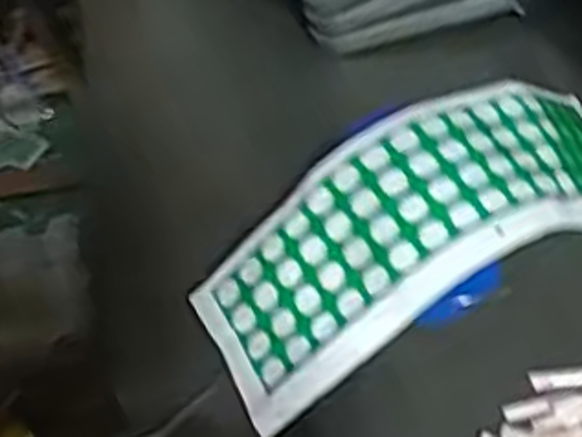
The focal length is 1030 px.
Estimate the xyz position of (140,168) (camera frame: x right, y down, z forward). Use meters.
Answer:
(-0.201, -0.068, 1.428)

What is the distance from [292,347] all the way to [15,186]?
3.825 feet

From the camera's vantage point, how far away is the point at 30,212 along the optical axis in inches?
58.34

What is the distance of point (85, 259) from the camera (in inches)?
58.92

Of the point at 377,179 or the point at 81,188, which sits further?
the point at 81,188

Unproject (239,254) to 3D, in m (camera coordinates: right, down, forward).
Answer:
(-0.019, 0.014, 0.396)

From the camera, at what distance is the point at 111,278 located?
1485 millimetres

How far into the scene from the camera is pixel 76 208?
149.3 centimetres

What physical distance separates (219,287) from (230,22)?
0.343 metres

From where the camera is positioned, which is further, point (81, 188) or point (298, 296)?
point (81, 188)

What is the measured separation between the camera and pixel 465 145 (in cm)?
37.5

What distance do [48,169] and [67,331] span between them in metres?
0.280

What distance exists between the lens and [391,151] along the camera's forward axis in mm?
377

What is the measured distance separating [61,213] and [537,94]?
116.9 centimetres

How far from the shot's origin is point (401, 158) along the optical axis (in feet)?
1.231

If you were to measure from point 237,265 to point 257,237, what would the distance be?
1.3 centimetres

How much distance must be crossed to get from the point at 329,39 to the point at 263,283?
0.556ft

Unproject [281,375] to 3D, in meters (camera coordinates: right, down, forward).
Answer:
(-0.003, 0.056, 0.370)

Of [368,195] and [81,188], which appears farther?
[81,188]

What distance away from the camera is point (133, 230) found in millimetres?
1455

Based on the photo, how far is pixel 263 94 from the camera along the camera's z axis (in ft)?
2.636
